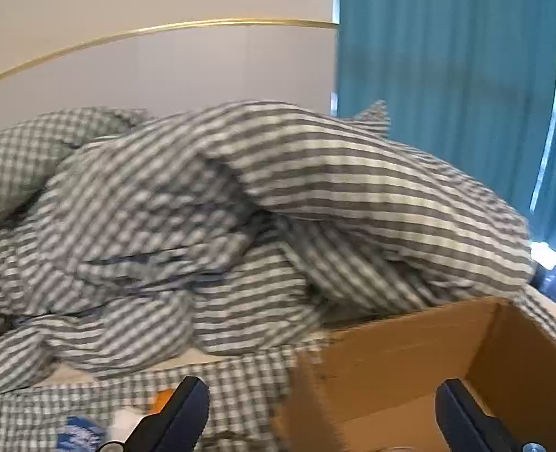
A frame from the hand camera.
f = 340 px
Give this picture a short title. Bed with bunched-up bedding and a box
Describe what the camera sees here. A rumpled checked quilt is heaped on a bed in front of a pale headboard with a gold-coloured trim, and a blue curtain hangs behind it on the right. In the foreground there is a cardboard box and, to its left, a few small blue, white and orange items. Two dark gripper fingertips show at the bottom edge.
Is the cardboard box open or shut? The cardboard box is open at the top.
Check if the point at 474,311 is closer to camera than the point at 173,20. yes
